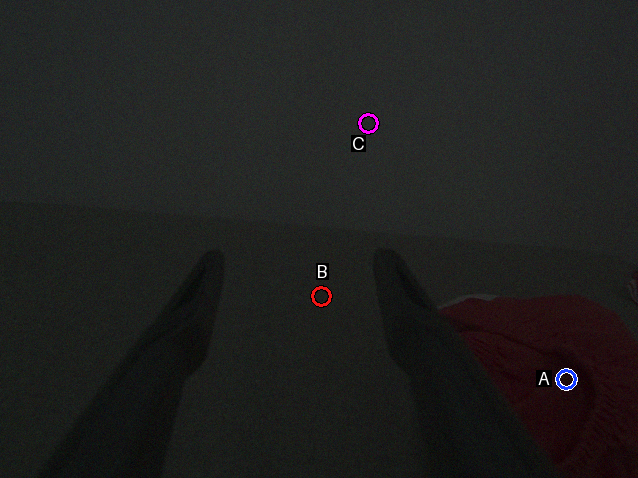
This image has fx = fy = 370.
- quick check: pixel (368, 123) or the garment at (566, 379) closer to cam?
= garment at (566, 379)
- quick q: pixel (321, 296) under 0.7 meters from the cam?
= yes
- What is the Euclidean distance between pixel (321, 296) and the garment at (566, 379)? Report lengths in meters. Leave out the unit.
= 0.186
